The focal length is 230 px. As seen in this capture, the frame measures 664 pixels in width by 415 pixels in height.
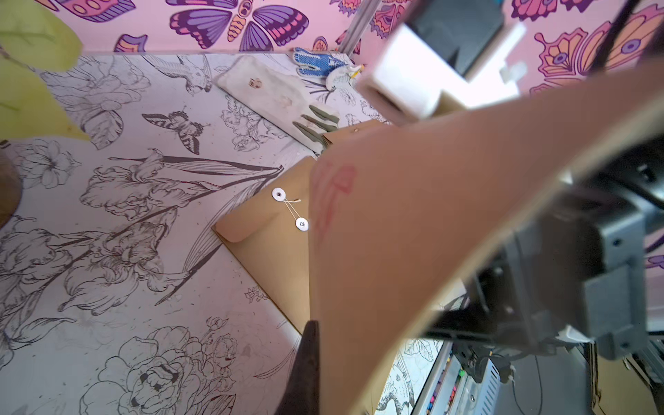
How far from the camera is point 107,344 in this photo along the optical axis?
0.788 feet

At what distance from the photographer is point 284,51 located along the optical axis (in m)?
0.630

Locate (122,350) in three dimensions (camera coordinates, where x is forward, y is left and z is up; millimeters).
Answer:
(243, 207, -144)

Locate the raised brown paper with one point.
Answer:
(412, 222)

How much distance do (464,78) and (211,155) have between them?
384mm

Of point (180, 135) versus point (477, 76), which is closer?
point (477, 76)

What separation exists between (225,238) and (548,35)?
2.446 feet

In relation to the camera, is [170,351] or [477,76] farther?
[170,351]

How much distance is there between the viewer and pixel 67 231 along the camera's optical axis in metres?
0.263

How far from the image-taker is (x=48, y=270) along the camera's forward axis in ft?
0.796

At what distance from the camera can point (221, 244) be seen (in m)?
0.334

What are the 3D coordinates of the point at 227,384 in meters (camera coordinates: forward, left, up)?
(0.271, 0.109, -0.197)

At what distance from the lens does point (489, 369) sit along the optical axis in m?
0.469

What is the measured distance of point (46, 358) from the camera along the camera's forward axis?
0.715ft

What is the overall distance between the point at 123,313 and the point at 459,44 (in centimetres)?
35.8

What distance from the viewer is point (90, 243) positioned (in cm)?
26.7

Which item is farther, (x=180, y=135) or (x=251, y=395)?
(x=180, y=135)

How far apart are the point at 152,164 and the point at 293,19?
0.490 metres
